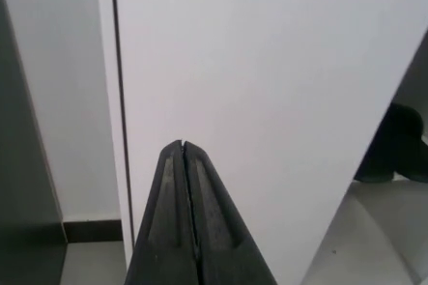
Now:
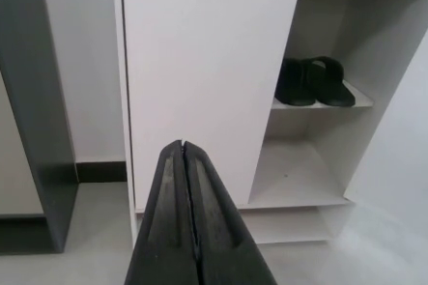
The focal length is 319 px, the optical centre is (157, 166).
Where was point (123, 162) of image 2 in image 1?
[119, 220]
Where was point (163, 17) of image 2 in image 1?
[191, 78]
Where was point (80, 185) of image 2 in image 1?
[70, 245]
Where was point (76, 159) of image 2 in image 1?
[64, 218]
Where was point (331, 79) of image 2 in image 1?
[408, 136]
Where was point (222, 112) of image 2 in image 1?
[270, 201]
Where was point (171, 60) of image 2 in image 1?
[200, 136]
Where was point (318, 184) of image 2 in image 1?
[379, 265]
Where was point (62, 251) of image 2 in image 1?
out of view
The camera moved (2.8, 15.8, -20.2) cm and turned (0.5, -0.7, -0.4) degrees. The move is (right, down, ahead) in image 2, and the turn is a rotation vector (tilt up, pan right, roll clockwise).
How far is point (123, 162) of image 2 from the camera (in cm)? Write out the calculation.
In image 1: (119, 220)
Lens distortion: small
With the camera's turn undone = (119, 220) rotated by (-0.5, 0.7, 0.4) degrees = (123, 223)
Parallax in y = 223 − 162 = 61 px
Pixels from centre = 223 − 166 = 57 px
Depth = (focal length × move down − pixels from centre × move ahead) ÷ parallax = (319 × 15.8 − 57 × (-20.2)) ÷ 61 = (5040.2 − (-1151.4)) ÷ 61 = 6191.6 ÷ 61 = 101.5 cm
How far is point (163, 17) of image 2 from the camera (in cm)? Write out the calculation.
In image 1: (191, 78)
Lens distortion: small
With the camera's turn undone = (191, 78) rotated by (-0.5, 0.7, 0.4) degrees = (195, 81)
Parallax in y = 81 − 17 = 64 px
Pixels from centre = 81 − 166 = -85 px
Depth = (focal length × move down − pixels from centre × move ahead) ÷ parallax = (319 × 15.8 − (-85) × (-20.2)) ÷ 64 = (5040.2 − 1717) ÷ 64 = 3323.2 ÷ 64 = 51.9 cm
